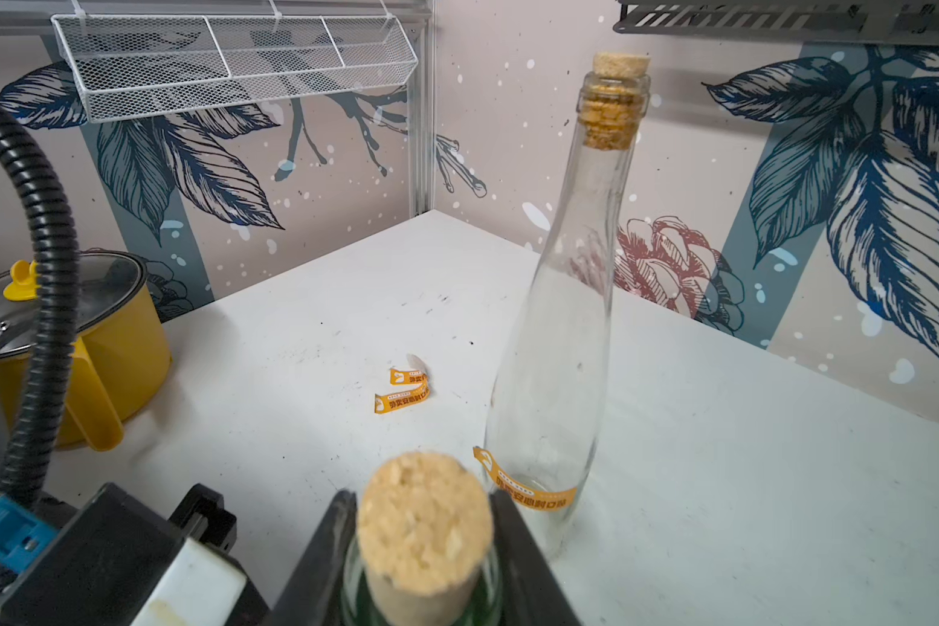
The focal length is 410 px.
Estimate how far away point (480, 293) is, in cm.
62.1
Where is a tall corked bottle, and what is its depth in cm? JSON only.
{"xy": [547, 402], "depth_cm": 24.0}
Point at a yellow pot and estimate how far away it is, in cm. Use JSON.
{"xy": [120, 347], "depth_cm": 39.5}
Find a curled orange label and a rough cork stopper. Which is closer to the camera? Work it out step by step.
Curled orange label: at (390, 402), depth ≈ 44.6 cm
Rough cork stopper: at (422, 518), depth ≈ 6.7 cm
Compare the depths: 6.7 < 44.6
Closer: rough cork stopper
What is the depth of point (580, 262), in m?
0.210
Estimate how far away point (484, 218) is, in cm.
82.1
